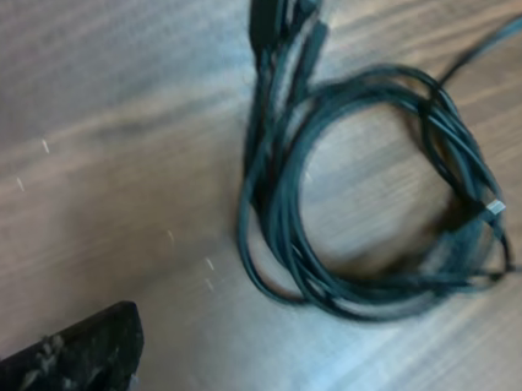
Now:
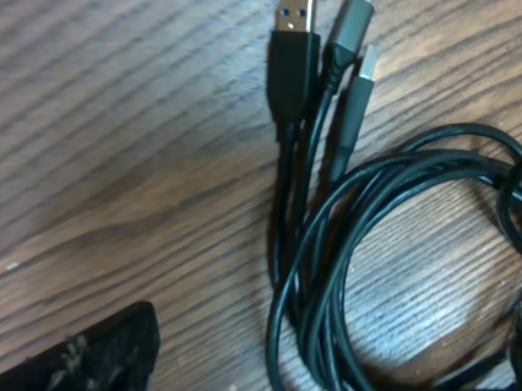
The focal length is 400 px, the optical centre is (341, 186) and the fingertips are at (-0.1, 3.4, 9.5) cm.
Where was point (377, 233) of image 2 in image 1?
[327, 147]
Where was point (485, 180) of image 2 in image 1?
[412, 109]
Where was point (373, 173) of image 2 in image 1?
[325, 93]
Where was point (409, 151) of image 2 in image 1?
[354, 82]
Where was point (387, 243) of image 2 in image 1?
[335, 156]
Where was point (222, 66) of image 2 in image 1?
[215, 7]
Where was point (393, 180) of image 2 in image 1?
[341, 100]
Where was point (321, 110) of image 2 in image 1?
[287, 47]
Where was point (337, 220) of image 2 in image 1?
[297, 126]
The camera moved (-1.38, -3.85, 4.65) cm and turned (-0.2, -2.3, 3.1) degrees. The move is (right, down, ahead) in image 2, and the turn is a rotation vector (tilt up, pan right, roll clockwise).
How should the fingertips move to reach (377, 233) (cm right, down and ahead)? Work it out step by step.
Match in image 1: (327, 147)
Lens distortion: small
Without the rotation = (327, 147) rotated by (0.2, 2.3, -3.1) degrees = (341, 146)
Shift in y = 146 - 233 = -87 px
Pixels from centre = 146 - 186 = -40 px
Depth = (focal length · move down - pixels from centre · move ahead) / shift = (400 · (-3.85) - (-40) · 4.65) / (-87) = (-1540 - (-186)) / (-87) = -1354 / (-87) = 15.6 cm
Right of the camera = (x - centre x) · depth / focal length = (377 - 341) · 15.6 / 400 = 1.4 cm
Down from the camera = (y - centre y) · depth / focal length = (233 - 186) · 15.6 / 400 = 1.8 cm
From the fingertips = (right, down, depth) - fingertips = (1.4, 1.8, 15.6) - (-0.1, 3.4, 9.5) = (1.5, -1.6, 6.1) cm
Between the fingers? no
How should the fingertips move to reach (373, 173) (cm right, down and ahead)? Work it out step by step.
Match in image 1: (325, 93)
Lens distortion: small
Without the rotation = (325, 93) rotated by (0.2, 2.3, -3.1) degrees = (336, 92)
Shift in y = 92 - 173 = -81 px
Pixels from centre = 92 - 186 = -94 px
Depth = (focal length · move down - pixels from centre · move ahead) / shift = (400 · (-3.85) - (-94) · 4.65) / (-81) = (-1540 - (-437.1)) / (-81) = -1102.9 / (-81) = 13.6 cm
Right of the camera = (x - centre x) · depth / focal length = (373 - 341) · 13.6 / 400 = 1.1 cm
Down from the camera = (y - centre y) · depth / focal length = (173 - 186) · 13.6 / 400 = -0.4 cm
From the fingertips = (right, down, depth) - fingertips = (1.1, -0.4, 13.6) - (-0.1, 3.4, 9.5) = (1.2, -3.8, 4.1) cm
Between the fingers? no
